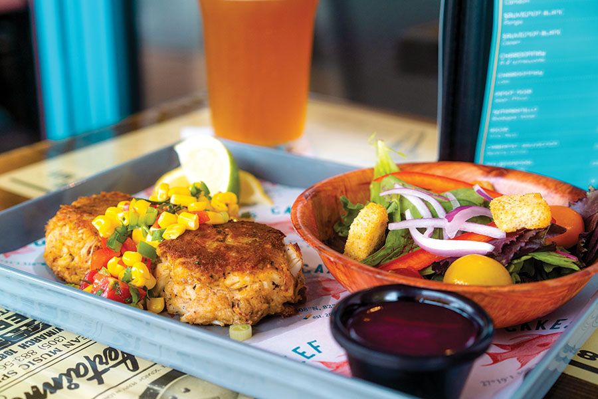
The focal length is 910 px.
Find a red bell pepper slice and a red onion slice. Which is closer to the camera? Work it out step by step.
Red bell pepper slice: pixel (434, 181), depth ≈ 51.0 cm
Red onion slice: pixel (444, 224), depth ≈ 46.0 cm
Depths: 46.0 < 51.0
Closer to the camera: red onion slice
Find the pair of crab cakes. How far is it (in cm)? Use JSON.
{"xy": [193, 264], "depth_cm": 44.1}
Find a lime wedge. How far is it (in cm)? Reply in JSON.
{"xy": [208, 163], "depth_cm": 58.2}
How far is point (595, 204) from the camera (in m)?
0.468
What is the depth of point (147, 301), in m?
0.451
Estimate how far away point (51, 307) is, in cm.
43.7
